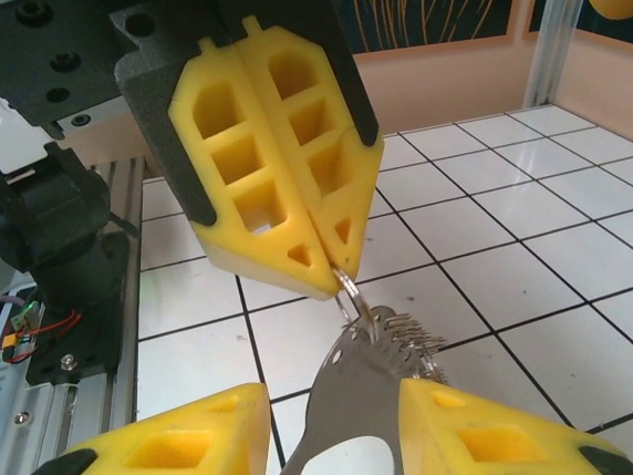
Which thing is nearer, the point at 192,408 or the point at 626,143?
the point at 192,408

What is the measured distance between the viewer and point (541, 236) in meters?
0.47

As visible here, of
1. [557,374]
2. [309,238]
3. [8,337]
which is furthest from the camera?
[8,337]

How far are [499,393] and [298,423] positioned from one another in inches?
6.05

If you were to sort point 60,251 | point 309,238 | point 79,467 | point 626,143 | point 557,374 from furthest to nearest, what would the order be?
point 626,143
point 60,251
point 557,374
point 309,238
point 79,467

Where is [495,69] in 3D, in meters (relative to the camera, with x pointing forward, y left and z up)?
(0.773, -0.319, 0.300)

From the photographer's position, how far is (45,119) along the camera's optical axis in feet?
0.40

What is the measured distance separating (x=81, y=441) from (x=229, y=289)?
176mm

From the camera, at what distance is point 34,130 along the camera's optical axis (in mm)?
340

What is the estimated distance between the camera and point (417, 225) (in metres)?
0.50

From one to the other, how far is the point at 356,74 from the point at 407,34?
26.51 inches

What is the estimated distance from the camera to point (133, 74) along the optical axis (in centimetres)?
8.9

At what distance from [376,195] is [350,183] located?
18.15 inches

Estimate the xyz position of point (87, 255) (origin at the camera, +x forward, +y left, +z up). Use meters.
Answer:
(0.388, 0.202, -0.016)

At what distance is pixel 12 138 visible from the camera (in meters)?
0.33

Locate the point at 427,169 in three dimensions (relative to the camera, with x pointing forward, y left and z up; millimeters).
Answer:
(603, -154, 93)

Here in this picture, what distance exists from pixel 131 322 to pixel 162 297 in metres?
0.04

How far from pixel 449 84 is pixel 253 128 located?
0.75 metres

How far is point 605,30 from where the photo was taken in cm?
68.1

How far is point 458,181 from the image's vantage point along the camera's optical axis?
1.892 feet

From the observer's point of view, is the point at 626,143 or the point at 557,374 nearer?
the point at 557,374

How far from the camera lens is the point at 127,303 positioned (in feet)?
1.40

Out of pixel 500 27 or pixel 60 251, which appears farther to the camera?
pixel 500 27
